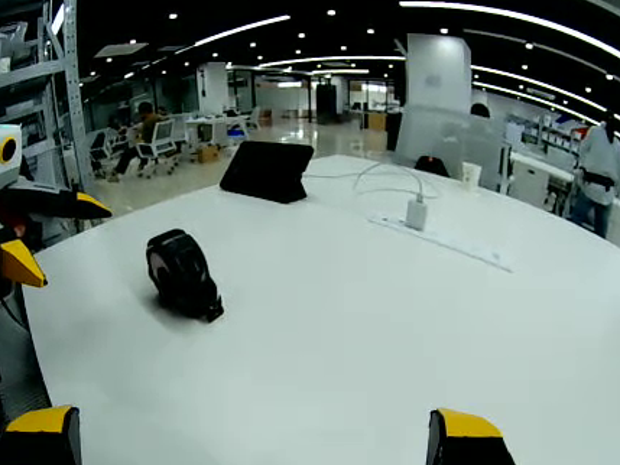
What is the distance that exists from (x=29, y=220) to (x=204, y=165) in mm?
4077

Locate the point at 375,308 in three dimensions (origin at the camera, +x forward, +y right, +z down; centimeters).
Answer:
(34.5, 7.8, 8.6)

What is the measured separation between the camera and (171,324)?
29.8 cm

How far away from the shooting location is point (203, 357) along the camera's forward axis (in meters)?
0.26

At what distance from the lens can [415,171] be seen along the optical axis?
105.0 centimetres

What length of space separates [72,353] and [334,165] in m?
0.94

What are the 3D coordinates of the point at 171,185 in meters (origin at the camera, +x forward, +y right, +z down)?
(3.181, -1.543, -0.560)

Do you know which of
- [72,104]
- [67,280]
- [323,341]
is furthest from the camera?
[72,104]

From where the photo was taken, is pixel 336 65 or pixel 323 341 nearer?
pixel 323 341

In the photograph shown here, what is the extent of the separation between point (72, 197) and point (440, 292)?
17.58 inches

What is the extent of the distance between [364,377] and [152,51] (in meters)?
6.08

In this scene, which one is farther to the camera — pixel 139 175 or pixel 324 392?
pixel 139 175

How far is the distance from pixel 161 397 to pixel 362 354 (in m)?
0.19

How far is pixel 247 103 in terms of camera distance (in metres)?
5.07

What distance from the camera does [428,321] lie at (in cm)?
32.7

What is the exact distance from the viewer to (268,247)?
0.47 metres

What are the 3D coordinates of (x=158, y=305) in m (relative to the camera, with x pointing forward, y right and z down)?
(0.326, -0.180, 0.086)

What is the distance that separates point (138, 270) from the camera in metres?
0.40

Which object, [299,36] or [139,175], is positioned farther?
[299,36]

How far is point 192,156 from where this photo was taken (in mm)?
4342

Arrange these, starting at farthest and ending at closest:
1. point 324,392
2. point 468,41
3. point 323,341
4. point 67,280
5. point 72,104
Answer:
1. point 468,41
2. point 72,104
3. point 67,280
4. point 323,341
5. point 324,392

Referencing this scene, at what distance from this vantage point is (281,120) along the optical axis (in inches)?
197.63

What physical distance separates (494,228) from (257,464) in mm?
656
